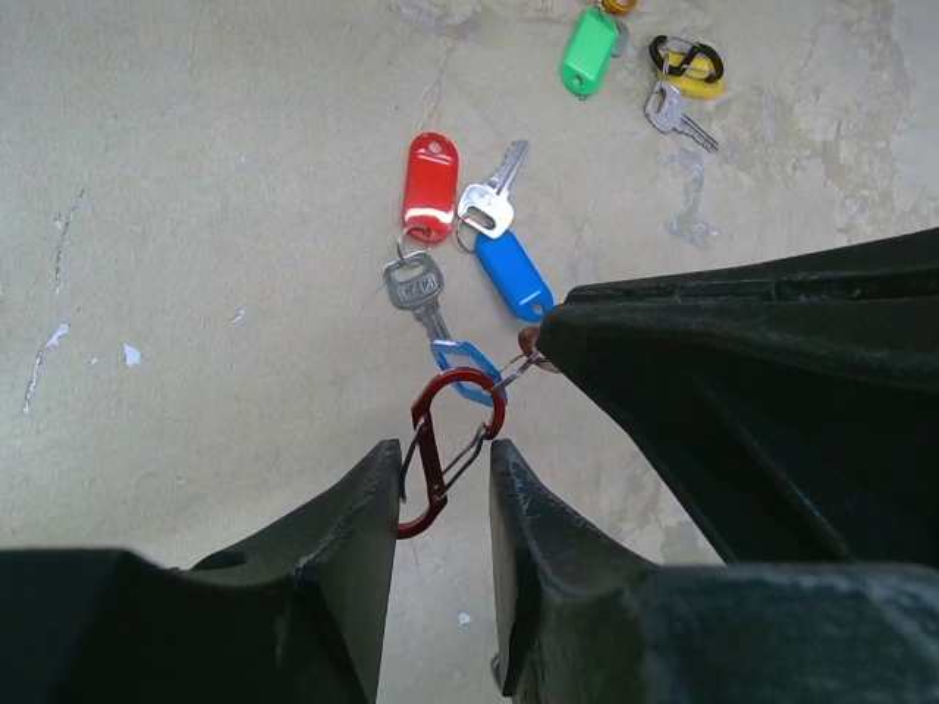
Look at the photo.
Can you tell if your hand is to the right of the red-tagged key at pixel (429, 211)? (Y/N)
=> Y
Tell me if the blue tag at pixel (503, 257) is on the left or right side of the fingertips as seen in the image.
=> right
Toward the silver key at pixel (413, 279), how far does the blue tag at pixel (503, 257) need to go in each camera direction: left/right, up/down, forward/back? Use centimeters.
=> left: 3.8, down: 1.2, back: 1.4
